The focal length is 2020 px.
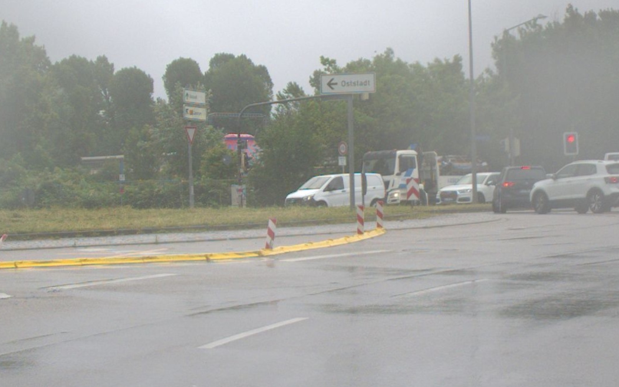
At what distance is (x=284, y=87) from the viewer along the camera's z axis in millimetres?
45669

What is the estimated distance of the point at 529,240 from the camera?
33611 millimetres

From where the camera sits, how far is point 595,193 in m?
59.8

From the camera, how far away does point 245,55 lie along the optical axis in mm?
45987

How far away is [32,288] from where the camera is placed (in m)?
23.2

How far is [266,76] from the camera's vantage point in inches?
1802

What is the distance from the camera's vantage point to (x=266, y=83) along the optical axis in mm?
45696

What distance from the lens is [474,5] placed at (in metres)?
45.4

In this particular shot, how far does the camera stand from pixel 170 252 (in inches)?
1227
